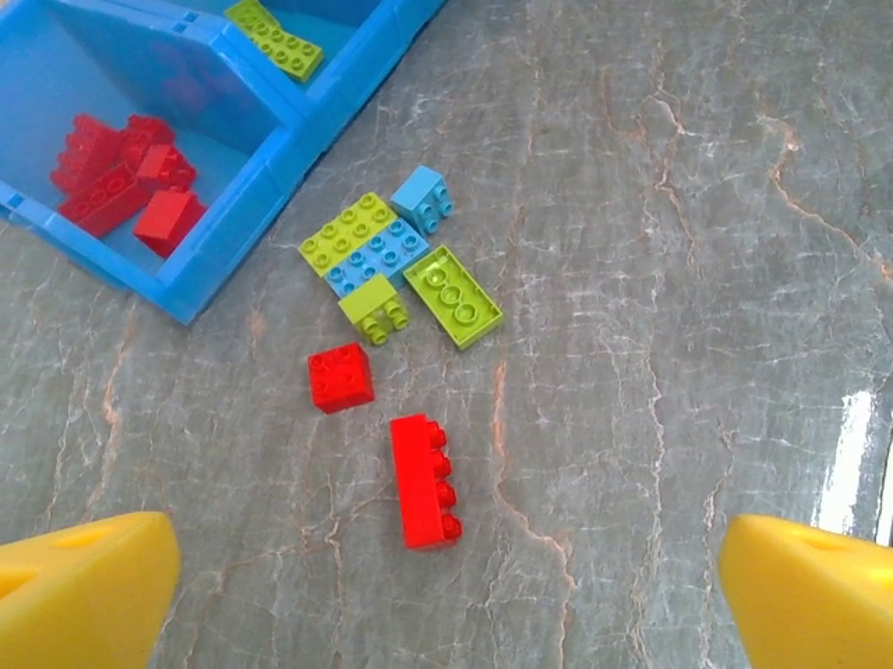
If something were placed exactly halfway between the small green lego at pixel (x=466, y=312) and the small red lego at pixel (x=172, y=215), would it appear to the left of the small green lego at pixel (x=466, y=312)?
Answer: yes
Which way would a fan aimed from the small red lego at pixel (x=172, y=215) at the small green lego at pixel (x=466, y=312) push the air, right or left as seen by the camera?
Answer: right
